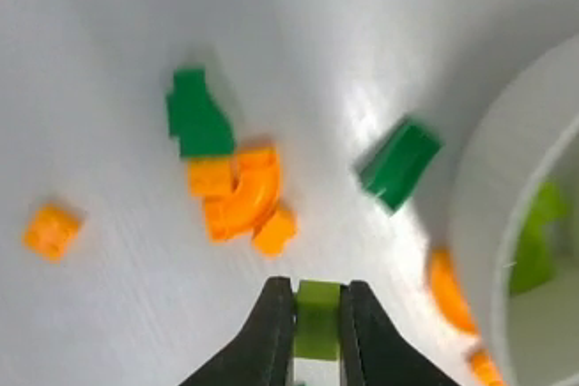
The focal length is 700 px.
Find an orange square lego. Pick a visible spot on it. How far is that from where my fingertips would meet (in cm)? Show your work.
Where the fingertips would meet: pixel (318, 292), depth ≈ 14.9 cm
Orange square lego: pixel (54, 227), depth ≈ 26.2 cm
Ahead = object depth - fingertip depth = 26.2 - 14.9 = 11.3 cm
Right of the fingertips ≈ -10.2 cm
Down from the fingertips ≈ -0.8 cm
Total distance = √(ahead² + right² + down²) = √(11.3² + (-10.2)² + (-0.8)²) = 15.2 cm
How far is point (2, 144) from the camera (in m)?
0.260
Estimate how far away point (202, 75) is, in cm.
25.0
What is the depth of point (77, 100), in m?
0.257
